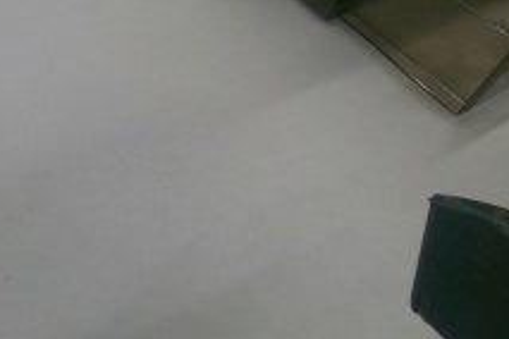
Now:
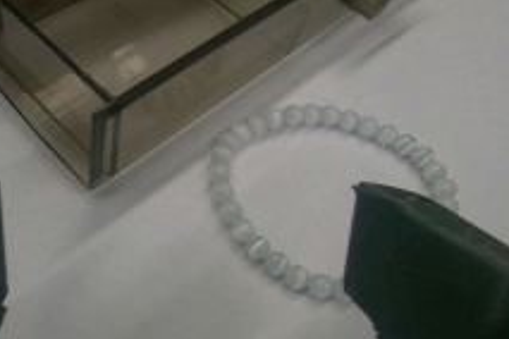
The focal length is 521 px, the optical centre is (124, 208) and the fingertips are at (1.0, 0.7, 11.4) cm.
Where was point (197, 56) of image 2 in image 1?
out of view
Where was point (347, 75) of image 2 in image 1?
out of view
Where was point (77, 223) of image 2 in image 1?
[443, 140]
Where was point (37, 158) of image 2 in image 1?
[403, 93]
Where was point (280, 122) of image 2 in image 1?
out of view
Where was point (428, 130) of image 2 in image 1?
out of view
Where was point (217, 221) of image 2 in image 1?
out of view
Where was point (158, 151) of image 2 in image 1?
[502, 96]
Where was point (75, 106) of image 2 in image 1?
[459, 49]
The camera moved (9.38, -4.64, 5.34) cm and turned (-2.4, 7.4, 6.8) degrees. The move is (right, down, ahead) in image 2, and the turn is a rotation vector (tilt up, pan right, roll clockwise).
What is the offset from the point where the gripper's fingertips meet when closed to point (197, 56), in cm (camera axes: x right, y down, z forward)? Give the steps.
In image 1: out of view, so can't triangulate
Depth by eye ≈ 11.9 cm
Right of the camera = (x − centre x) × depth / focal length = (197 − 124) × 11.9 / 521 = 1.7 cm
Down from the camera = (y − centre y) × depth / focal length = (56 − 208) × 11.9 / 521 = -3.5 cm
Offset = (right, down, depth) − fingertips = (1.7, -3.5, 11.9) − (1.0, 0.7, 11.4) = (0.7, -4.2, 0.5) cm
Would the fingertips close on that exact spot? no
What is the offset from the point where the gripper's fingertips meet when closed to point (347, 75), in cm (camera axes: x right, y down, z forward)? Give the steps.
In image 1: out of view, so can't triangulate
Depth by eye ≈ 16.5 cm
Right of the camera = (x − centre x) × depth / focal length = (347 − 124) × 16.5 / 521 = 7.1 cm
Down from the camera = (y − centre y) × depth / focal length = (75 − 208) × 16.5 / 521 = -4.2 cm
Offset = (right, down, depth) − fingertips = (7.1, -4.2, 16.5) − (1.0, 0.7, 11.4) = (6.1, -4.9, 5.1) cm
Would the fingertips close on that exact spot? no
